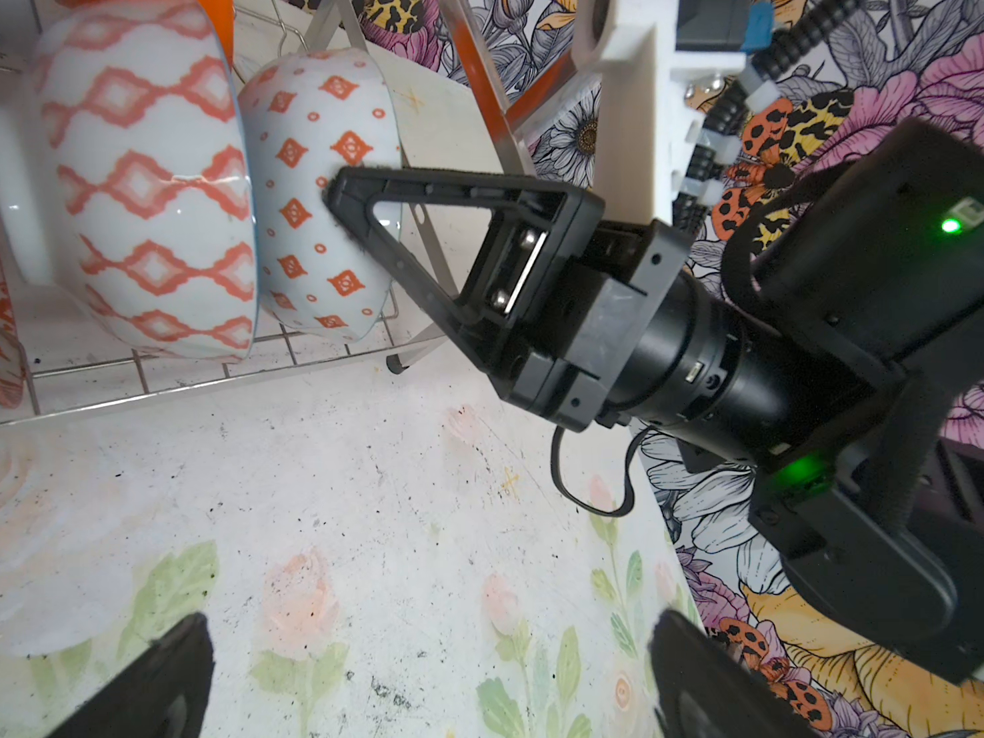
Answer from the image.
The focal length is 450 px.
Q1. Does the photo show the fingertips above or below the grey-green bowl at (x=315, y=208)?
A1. Below

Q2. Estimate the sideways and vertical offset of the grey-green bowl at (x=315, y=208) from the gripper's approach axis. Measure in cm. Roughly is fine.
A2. 4 cm left and 7 cm up

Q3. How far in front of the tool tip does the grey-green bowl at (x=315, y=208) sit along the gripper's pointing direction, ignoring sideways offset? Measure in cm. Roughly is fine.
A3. About 11 cm

